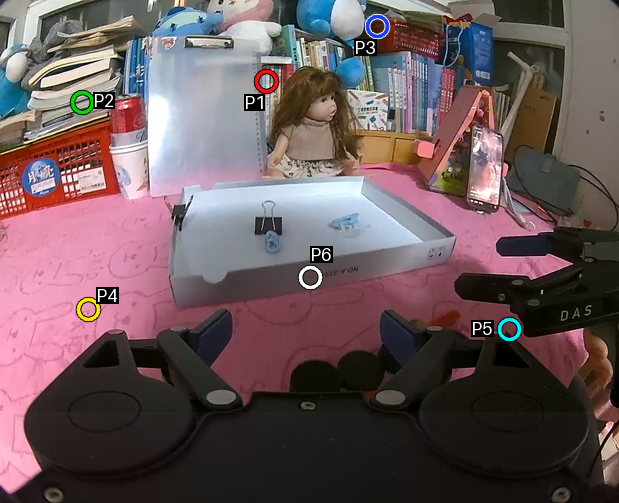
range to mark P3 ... 23.8 in
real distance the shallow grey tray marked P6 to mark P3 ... 28.9 in
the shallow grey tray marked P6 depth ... 9.9 in
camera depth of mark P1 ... 20.6 in
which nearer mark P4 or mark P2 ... mark P4
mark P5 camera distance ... 8.8 in
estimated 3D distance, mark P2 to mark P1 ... 14.6 in
